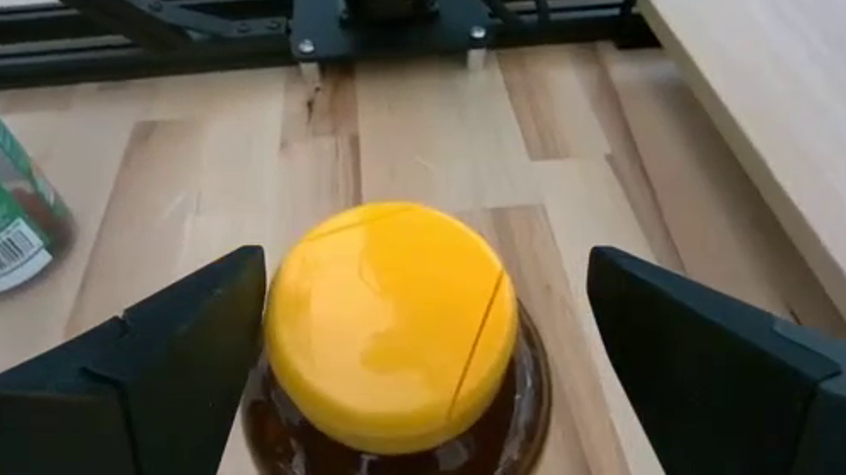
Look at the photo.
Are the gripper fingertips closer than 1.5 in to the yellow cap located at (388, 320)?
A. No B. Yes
B. Yes
